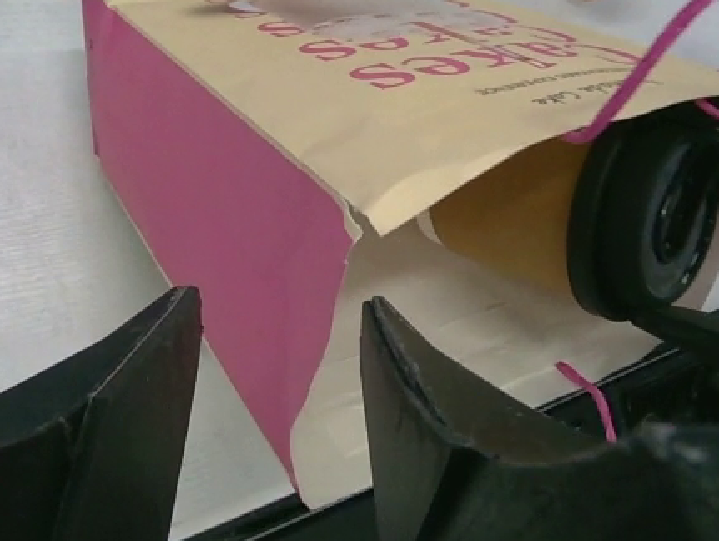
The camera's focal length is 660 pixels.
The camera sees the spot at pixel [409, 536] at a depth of 8.9 cm.
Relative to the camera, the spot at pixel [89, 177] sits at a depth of 38.6 cm.
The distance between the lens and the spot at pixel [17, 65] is 37.4 cm.
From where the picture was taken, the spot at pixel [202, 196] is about 22.0 cm away.
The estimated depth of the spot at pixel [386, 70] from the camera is 21.2 cm.
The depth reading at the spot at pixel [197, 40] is 23.4 cm.
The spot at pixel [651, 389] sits 59.3 cm from the camera.
